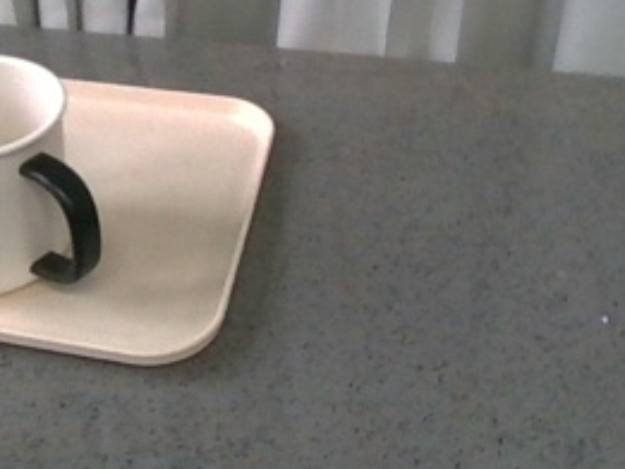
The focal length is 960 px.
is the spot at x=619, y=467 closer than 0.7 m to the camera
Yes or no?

Yes.

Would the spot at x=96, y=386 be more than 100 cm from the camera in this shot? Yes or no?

No.

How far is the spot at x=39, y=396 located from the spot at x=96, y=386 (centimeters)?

2.5 cm.

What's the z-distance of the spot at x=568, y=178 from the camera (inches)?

22.4 in.

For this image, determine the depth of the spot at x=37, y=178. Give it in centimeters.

40.5 cm.

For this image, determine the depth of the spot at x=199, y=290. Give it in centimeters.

46.4 cm.

